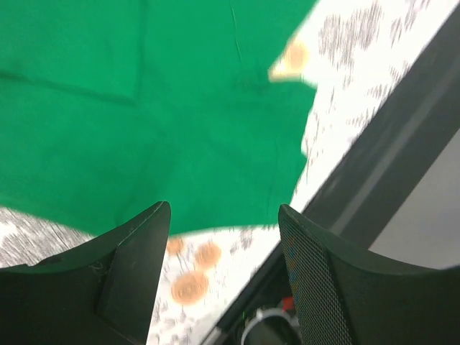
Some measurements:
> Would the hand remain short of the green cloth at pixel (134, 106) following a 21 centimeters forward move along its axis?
No
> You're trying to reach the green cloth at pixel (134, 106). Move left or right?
For the green cloth at pixel (134, 106), it's left.
